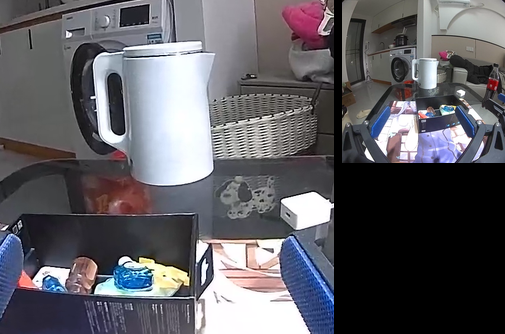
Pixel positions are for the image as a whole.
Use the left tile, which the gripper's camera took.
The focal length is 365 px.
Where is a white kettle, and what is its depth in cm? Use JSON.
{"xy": [164, 115], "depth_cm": 56.5}
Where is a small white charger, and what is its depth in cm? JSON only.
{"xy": [307, 206], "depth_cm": 41.9}
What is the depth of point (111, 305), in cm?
21.9
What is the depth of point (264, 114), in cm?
132.3
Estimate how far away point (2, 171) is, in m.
2.074
